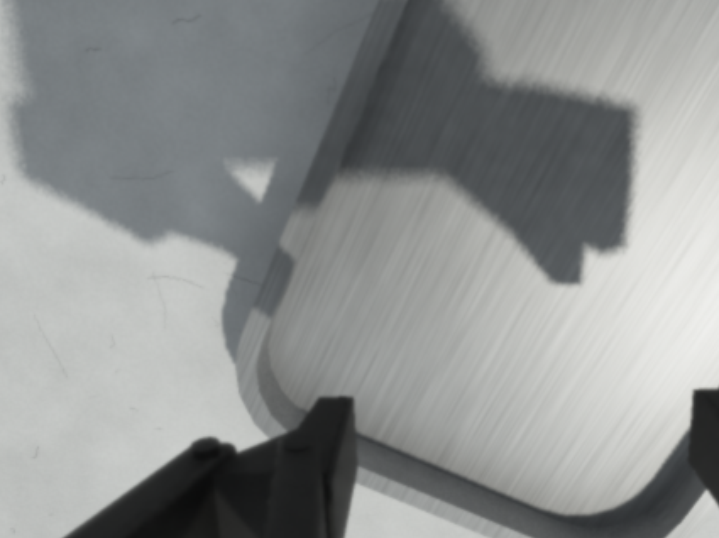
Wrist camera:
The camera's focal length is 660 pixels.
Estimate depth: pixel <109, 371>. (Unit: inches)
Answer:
It's roughly 7.7 inches from the lens.
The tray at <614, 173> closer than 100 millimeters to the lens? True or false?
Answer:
False.
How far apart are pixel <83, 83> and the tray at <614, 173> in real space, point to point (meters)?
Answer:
It's about 0.130 meters.
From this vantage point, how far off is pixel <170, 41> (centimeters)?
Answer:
The camera is 15.9 centimeters from pixel <170, 41>.
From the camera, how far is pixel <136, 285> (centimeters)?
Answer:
18.5 centimeters or so.
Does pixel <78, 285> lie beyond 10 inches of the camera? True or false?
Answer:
False.
